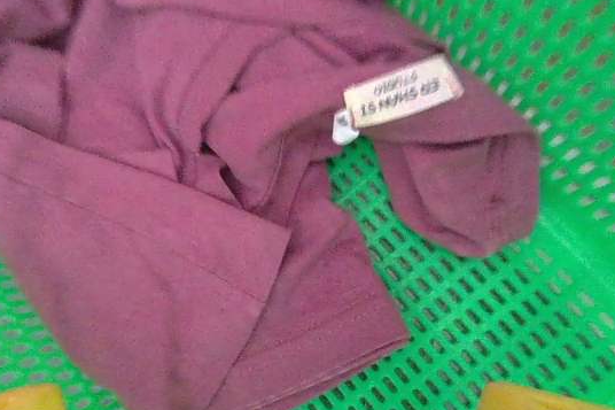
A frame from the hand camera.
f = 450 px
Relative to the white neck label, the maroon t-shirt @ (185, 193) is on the left in the image.
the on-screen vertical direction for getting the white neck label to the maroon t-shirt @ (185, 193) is down
